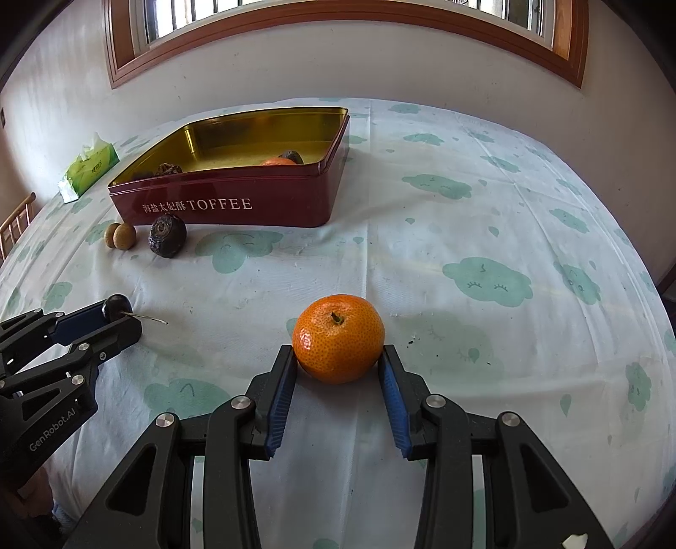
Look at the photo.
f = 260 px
Exceeds 80 mm in width: the orange located at 339,334?
No.
How long would a straight line from the dark wrinkled fruit located at 167,235 to the orange located at 339,334 be? (in mm) No need to be exact.
156 mm.
how far away is the orange located at 339,334 from the camera in this shot
(in mm) No need to be exact.
103 mm.
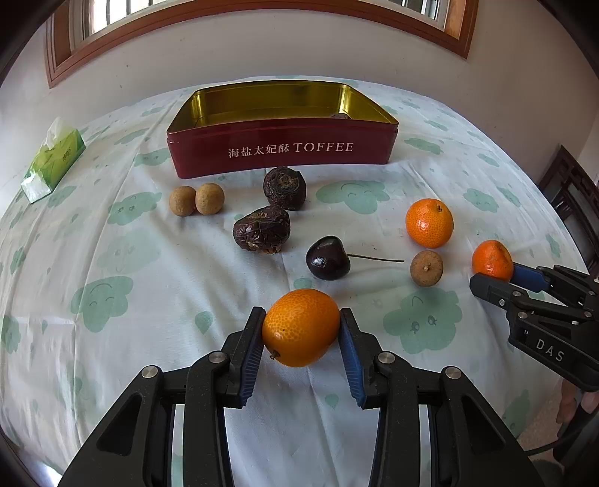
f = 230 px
How long would a straight line from the dark wrinkled fruit located at 265,229 to the orange located at 300,325 be? (in mm) No need to be exact.
62 mm.
how far away is the orange located at 300,325 from the camera in this shot
(in mm) No need to be exact.
97 mm.
